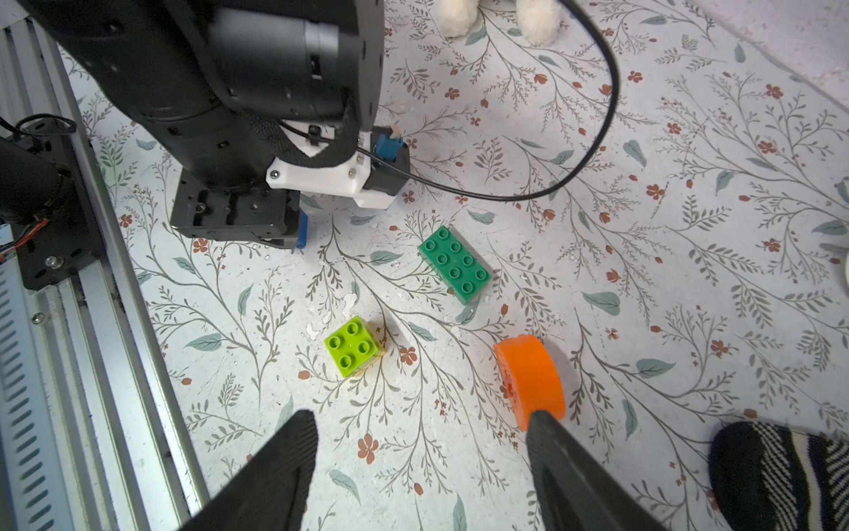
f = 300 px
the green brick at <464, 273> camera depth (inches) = 10.3
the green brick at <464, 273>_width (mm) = 33
